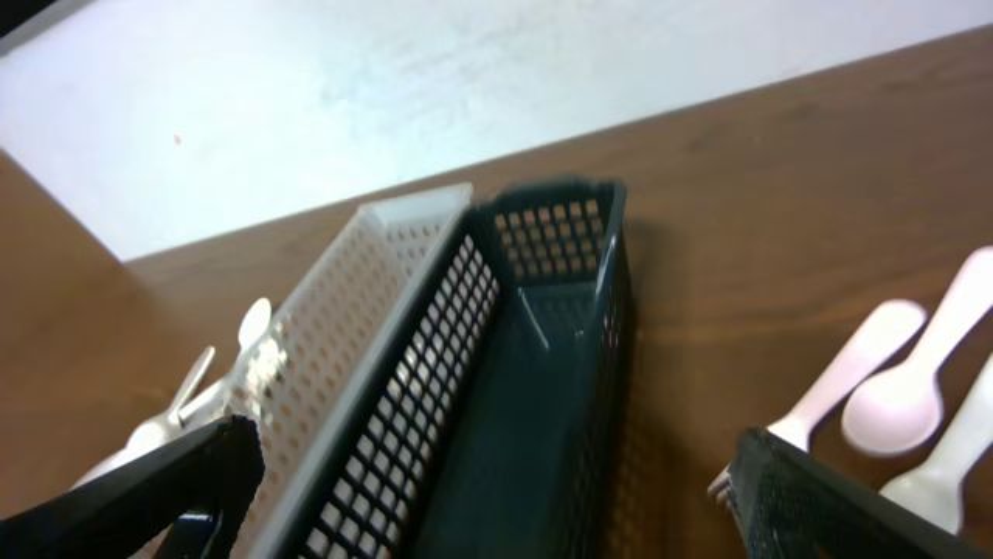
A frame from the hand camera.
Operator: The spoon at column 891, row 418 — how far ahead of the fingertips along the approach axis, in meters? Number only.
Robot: 0.118
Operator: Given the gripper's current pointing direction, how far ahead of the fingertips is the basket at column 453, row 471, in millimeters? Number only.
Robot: 161
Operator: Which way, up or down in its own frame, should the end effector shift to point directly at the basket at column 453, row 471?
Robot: down
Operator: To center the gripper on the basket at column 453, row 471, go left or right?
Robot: left
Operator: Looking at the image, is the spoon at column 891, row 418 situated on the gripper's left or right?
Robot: right
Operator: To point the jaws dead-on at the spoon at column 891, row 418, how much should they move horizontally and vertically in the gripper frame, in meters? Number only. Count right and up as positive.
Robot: 0.190, -0.089
